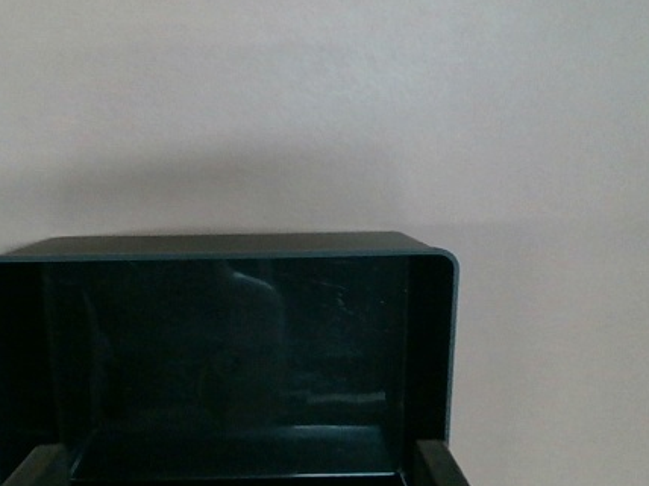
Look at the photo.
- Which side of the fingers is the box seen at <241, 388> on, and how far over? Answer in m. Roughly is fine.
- left: 0.02 m
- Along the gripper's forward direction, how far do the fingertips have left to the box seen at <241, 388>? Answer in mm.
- 313 mm
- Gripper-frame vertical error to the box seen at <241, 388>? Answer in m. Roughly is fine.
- down: 0.10 m
